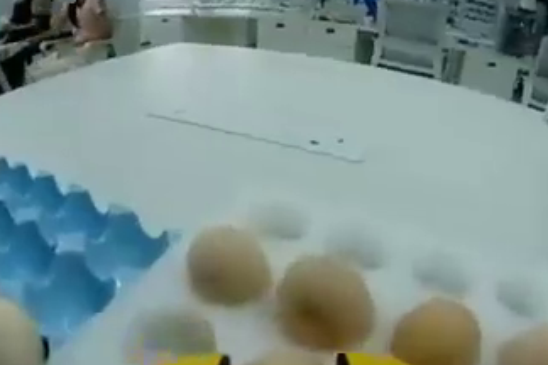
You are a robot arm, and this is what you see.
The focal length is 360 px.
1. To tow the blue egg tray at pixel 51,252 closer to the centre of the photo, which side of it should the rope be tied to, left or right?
right
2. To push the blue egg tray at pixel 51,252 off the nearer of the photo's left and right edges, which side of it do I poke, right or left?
right
